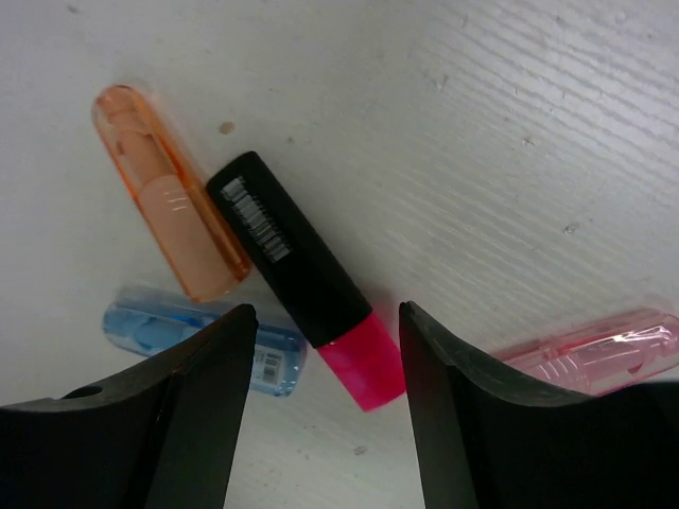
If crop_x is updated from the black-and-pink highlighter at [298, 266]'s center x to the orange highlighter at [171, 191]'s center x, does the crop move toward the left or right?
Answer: left
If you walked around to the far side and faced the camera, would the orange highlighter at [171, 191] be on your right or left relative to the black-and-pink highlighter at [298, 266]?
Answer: right
